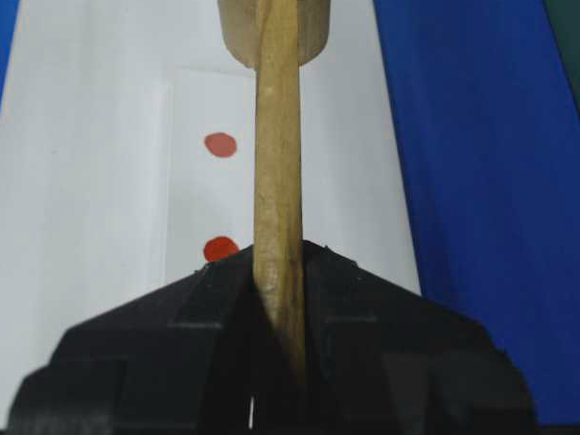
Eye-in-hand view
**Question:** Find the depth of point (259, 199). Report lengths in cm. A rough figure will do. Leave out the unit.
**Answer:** 13

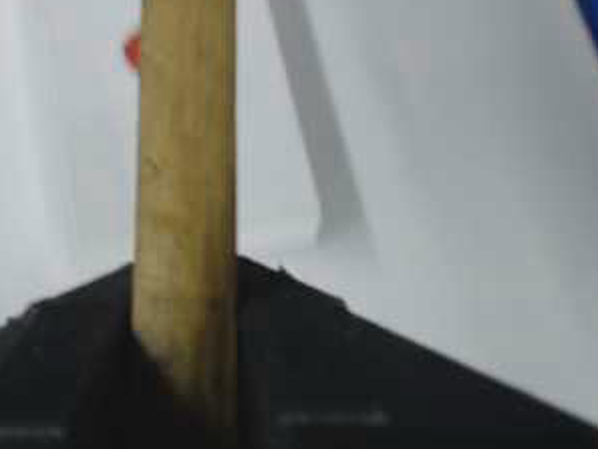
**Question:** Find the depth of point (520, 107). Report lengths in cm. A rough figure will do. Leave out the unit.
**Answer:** 33

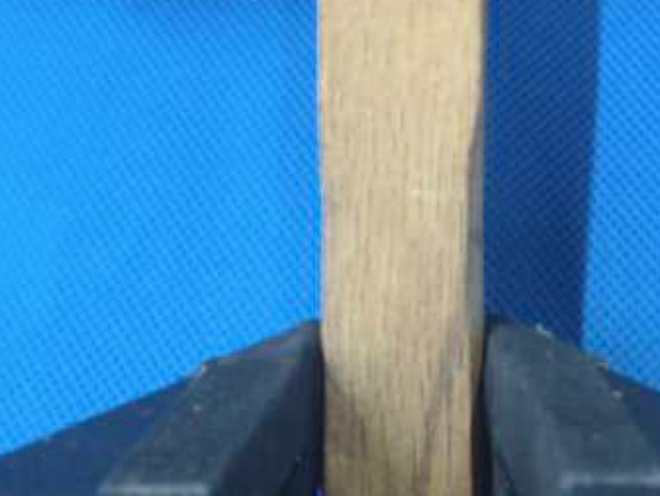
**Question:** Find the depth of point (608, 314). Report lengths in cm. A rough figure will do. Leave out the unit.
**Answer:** 16

